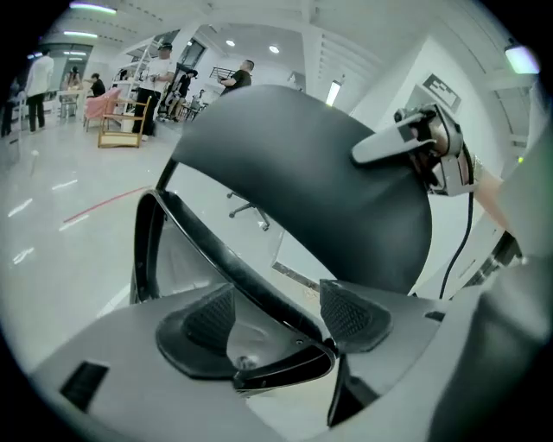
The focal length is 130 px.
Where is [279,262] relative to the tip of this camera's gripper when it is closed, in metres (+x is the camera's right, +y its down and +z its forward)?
(0.010, 0.312, 0.947)

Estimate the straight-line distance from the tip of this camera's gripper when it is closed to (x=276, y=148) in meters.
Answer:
0.139

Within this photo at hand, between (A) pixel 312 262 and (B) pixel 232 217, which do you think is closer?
(A) pixel 312 262

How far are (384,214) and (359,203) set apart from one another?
0.116 ft

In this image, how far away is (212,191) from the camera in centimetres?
152.3

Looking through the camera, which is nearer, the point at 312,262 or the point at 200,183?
the point at 312,262

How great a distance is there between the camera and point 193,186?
4.546 ft

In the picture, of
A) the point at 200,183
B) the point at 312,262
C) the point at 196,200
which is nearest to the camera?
the point at 312,262

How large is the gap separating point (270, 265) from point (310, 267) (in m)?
0.340

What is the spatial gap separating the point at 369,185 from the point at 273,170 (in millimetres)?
114

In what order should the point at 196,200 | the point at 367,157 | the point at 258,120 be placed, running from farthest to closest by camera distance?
the point at 196,200 > the point at 258,120 > the point at 367,157

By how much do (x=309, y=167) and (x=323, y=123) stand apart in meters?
0.076

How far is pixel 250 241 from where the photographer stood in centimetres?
120.7

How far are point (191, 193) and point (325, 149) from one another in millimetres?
1524

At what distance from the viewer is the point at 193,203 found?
117.5 cm

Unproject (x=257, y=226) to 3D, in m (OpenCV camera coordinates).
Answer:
(-0.227, 0.092, 1.441)

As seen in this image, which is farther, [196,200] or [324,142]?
[196,200]

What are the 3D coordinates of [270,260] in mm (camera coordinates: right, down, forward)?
(-67, 382, 1152)

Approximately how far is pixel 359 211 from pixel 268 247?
1.187 meters

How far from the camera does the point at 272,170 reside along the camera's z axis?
0.140 m

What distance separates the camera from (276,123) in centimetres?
14.8

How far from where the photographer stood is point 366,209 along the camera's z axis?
5.12 inches

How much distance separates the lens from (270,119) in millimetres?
150

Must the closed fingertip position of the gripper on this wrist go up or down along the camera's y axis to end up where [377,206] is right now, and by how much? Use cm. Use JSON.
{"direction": "up", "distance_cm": 6.7}

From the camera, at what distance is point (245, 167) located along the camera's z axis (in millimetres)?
141

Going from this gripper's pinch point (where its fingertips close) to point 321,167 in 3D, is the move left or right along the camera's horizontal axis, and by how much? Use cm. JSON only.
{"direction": "right", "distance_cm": 4.2}

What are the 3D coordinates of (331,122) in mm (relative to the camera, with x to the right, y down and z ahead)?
(73, -131, 145)
